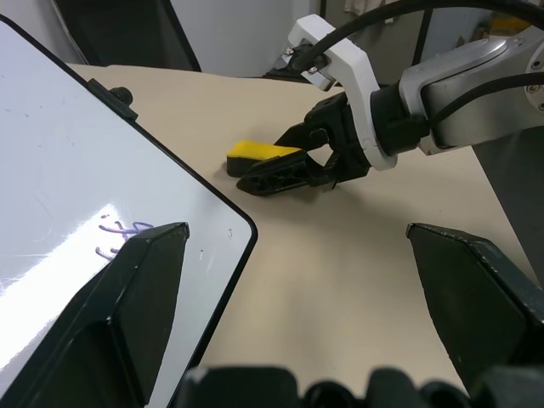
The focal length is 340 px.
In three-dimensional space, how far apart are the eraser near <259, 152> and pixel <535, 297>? ~252 millimeters
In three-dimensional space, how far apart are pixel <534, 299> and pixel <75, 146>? ~184 millimeters
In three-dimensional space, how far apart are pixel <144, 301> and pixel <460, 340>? ~71 millimeters
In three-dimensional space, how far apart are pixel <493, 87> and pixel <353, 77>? ~83 millimeters
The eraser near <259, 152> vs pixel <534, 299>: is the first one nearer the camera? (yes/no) No
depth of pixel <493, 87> ~194 millimeters
